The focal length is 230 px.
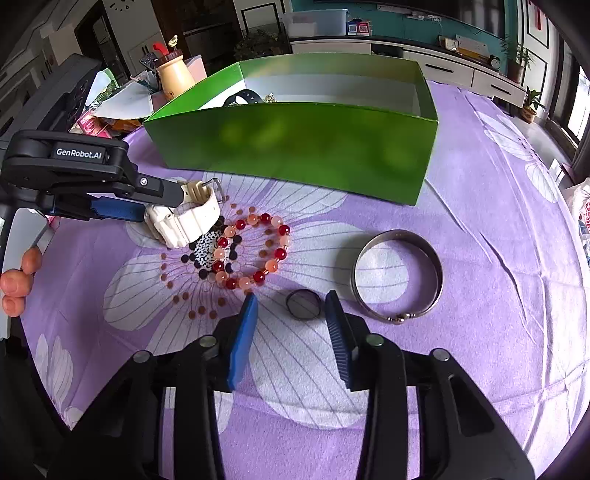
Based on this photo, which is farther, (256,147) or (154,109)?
(154,109)

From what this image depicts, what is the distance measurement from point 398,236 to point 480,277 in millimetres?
70

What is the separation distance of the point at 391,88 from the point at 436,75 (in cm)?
166.1

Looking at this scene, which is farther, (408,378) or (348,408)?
(348,408)

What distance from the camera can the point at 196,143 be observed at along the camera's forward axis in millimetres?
189

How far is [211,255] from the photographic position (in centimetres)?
16.2

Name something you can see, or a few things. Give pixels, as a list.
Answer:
- metal bangle (398, 275)
- small ring (303, 304)
- red bead bracelet (254, 255)

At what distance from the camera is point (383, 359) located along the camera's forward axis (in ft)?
0.21

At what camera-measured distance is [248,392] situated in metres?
0.10

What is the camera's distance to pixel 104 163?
8.2cm

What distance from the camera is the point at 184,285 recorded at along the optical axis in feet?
0.50

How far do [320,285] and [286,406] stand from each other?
7.6 cm

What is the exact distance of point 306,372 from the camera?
10.8 centimetres

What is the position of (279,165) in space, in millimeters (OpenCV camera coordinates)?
(-10, -61, 179)

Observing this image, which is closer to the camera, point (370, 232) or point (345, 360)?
point (345, 360)

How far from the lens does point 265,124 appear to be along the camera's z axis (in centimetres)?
14.6

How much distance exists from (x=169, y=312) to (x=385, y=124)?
18.8cm

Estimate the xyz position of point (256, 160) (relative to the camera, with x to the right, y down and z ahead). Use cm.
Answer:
(-3.0, -6.8, 18.2)
